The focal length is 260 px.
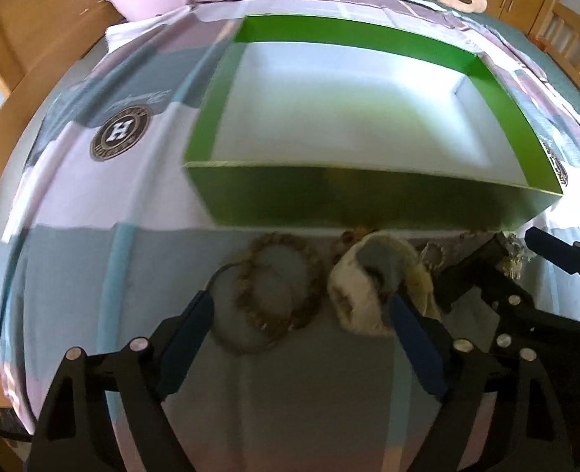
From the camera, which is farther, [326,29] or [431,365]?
[326,29]

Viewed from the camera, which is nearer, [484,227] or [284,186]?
[284,186]

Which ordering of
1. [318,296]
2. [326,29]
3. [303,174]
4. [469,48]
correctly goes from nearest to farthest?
1. [303,174]
2. [318,296]
3. [326,29]
4. [469,48]

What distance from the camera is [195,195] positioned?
0.183 metres

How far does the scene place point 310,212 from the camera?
0.153m

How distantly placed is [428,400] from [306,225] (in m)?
0.153

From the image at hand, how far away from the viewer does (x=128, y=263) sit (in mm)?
162

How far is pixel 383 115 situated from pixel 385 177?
0.477 ft

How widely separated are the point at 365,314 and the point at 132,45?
0.443 meters

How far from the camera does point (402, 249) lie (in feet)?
0.490

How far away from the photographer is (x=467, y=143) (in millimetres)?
212

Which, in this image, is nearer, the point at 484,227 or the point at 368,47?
the point at 484,227

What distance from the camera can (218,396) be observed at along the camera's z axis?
5.23 inches

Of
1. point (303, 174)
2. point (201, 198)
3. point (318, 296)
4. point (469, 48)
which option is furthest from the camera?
point (469, 48)

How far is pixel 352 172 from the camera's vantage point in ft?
0.367

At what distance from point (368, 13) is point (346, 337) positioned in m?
0.560

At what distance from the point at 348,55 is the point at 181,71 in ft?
0.664

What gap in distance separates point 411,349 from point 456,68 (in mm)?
315

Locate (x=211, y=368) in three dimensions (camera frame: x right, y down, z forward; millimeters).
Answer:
(-50, 84, 140)

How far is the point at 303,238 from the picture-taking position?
0.173 m

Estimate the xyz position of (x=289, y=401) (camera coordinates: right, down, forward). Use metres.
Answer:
(-0.001, 0.102, 0.133)

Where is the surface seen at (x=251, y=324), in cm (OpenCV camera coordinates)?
(-2.4, 5.5, 15.2)

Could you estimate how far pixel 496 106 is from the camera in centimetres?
17.7
